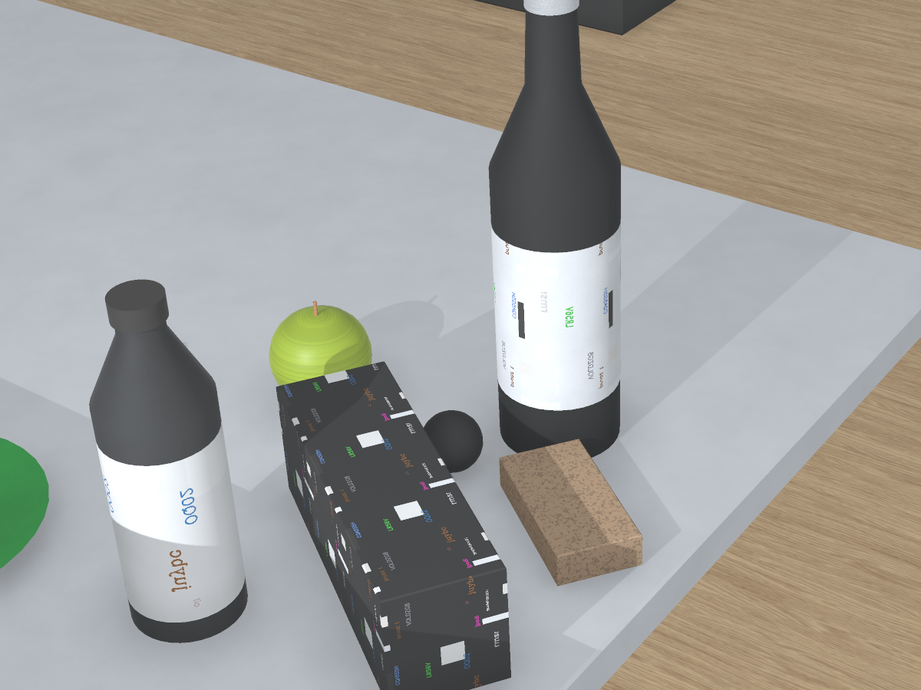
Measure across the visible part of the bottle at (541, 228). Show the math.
Actual span ~ 7.4 cm
Edge pixels: (491, 228), (620, 228)
Span in pixels = 620 - 491 = 129 px
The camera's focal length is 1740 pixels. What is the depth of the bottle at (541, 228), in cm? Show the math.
Distance from the camera = focal length * actual span / span in pixels = 1740 * 7.4 / 129 = 99.8 cm
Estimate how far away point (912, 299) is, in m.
1.206
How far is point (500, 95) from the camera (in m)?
3.136
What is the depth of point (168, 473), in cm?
88.7
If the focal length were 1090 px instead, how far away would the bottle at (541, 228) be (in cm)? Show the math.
Distance from the camera = focal length * actual span / span in pixels = 1090 * 7.4 / 129 = 62.5 cm
